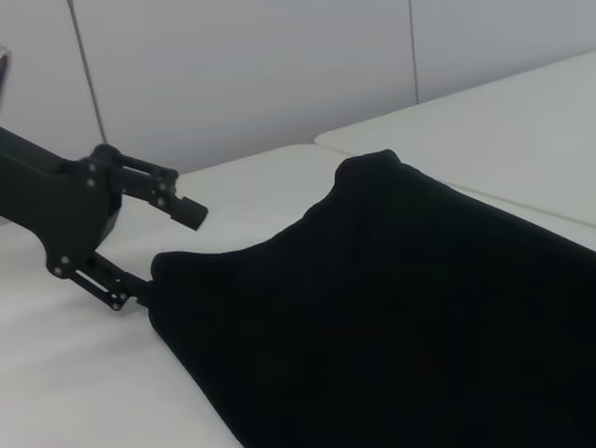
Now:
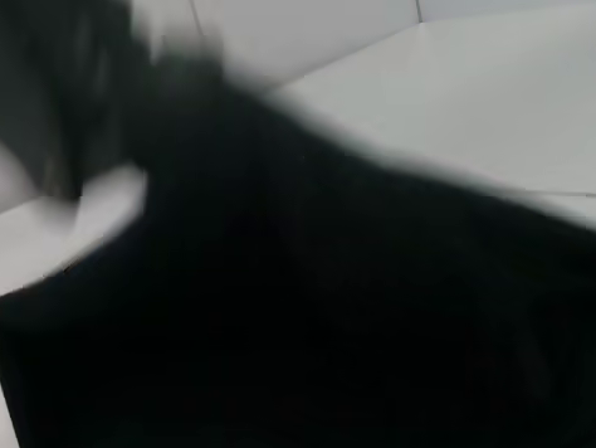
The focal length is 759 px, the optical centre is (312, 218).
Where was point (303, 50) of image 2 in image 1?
[514, 50]
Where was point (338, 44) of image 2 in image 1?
[554, 48]
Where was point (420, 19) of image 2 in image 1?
out of view
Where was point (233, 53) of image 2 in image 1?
[439, 43]
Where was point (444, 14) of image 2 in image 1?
out of view
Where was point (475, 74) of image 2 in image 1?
out of view
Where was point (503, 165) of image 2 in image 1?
out of view
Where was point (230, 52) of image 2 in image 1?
[437, 42]
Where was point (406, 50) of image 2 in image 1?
out of view
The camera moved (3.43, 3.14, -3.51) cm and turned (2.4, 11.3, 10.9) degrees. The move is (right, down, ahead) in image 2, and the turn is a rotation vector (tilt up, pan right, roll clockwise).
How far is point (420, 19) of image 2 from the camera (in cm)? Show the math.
In image 1: out of view, so can't triangulate
Estimated depth ≈ 121.0 cm
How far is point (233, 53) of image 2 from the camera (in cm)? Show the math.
In image 1: (439, 43)
Lens distortion: small
Without the rotation = (439, 43) rotated by (-2.4, -11.3, -10.9) degrees = (257, 71)
Shift in x = 257 - 233 = 24 px
Pixels from centre = 257 - 312 = -55 px
Depth = (focal length * move right - pixels from centre * move ahead) / shift = (759 * 3.43 - (-55) * (-3.51)) / 24 = (2603.37 - 193.05) / 24 = 2410.32 / 24 = 100.4 cm
